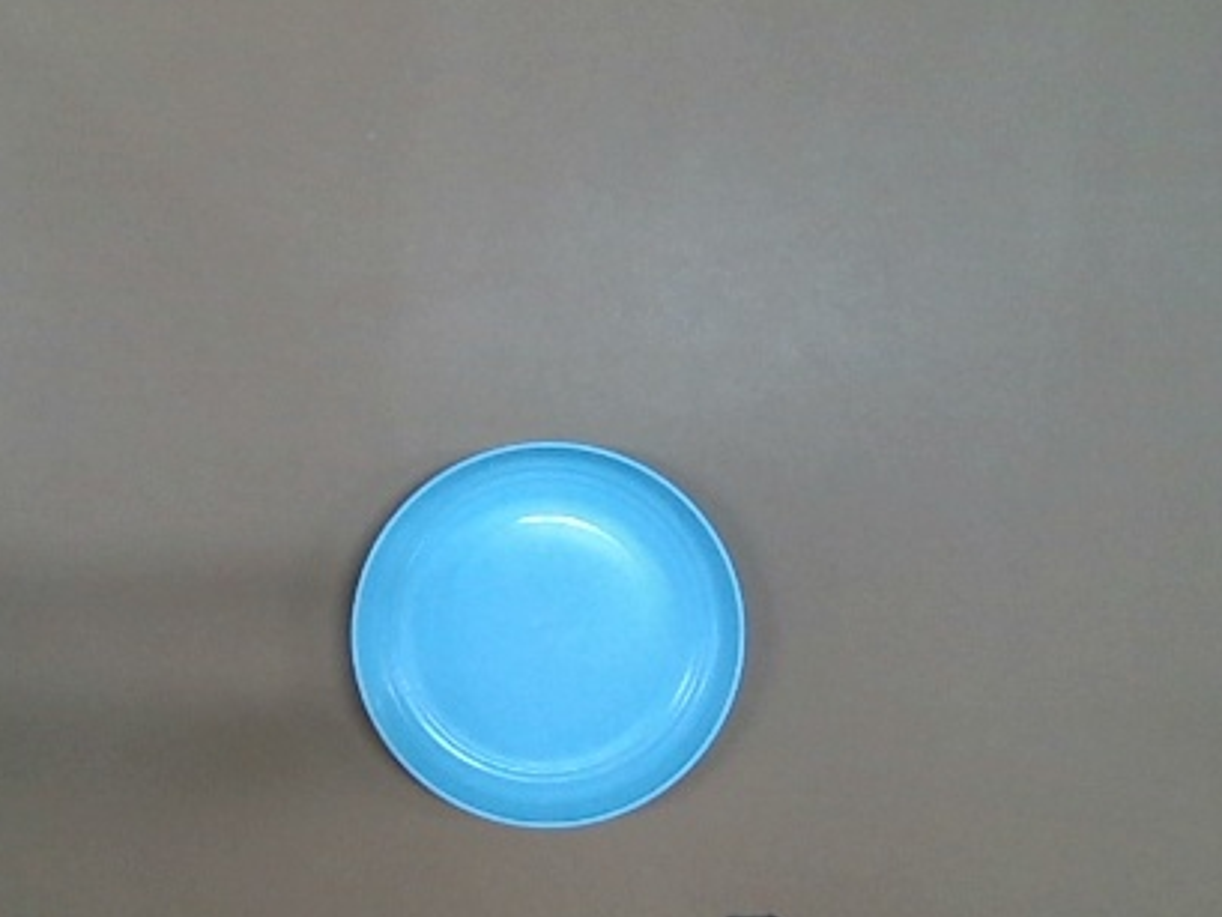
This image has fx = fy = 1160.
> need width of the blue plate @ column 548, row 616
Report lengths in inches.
7.8 in.
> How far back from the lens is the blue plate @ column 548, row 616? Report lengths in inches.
23.6 in.
